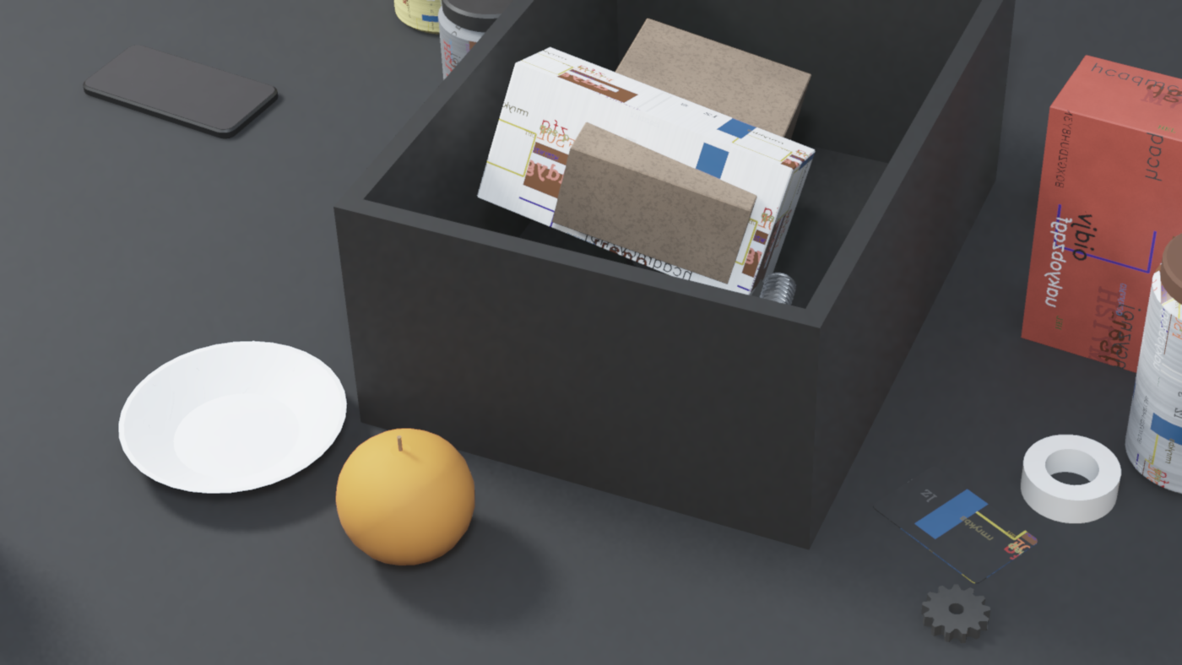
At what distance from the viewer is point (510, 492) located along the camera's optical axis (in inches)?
53.31

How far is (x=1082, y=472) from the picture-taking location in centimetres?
134.9

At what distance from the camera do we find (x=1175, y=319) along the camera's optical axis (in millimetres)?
1260

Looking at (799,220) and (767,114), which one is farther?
(799,220)

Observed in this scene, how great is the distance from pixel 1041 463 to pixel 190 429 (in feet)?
1.731

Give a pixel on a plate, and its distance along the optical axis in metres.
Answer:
[232, 417], 1.408 metres

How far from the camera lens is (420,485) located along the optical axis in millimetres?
1263

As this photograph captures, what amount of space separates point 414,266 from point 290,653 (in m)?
0.235

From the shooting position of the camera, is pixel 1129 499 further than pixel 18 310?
No

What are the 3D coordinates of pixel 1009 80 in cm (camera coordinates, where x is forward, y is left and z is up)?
(168.5, -31.8, 19.1)

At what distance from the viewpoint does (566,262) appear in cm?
125.2

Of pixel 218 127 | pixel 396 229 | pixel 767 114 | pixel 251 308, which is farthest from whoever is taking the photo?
pixel 218 127

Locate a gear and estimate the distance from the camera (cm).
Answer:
(951, 622), 125.2 cm

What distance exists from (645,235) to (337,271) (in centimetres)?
27.6

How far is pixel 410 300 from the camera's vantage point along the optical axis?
1.320m

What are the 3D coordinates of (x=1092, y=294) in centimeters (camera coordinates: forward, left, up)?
(140.2, -31.7, 2.4)

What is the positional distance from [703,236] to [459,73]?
0.197 metres

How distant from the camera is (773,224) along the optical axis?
4.366 ft

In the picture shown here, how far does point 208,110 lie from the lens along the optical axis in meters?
1.669
